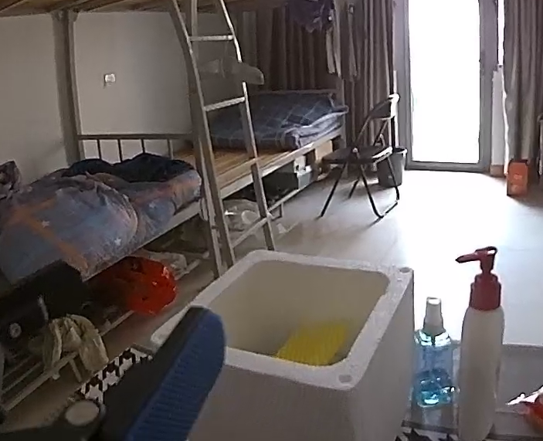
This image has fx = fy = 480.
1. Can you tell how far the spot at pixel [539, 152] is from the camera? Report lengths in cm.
Roughly 309.2 centimetres.
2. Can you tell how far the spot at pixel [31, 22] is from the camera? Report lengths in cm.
Roughly 219.7 centimetres.
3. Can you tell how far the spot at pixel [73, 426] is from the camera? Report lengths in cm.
Roughly 7.8 centimetres.
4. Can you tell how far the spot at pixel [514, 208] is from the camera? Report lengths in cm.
Roughly 281.8 centimetres.
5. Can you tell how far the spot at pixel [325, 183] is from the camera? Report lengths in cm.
Roughly 370.1 centimetres.
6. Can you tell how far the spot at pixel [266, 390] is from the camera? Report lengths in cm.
Roughly 30.3 centimetres.
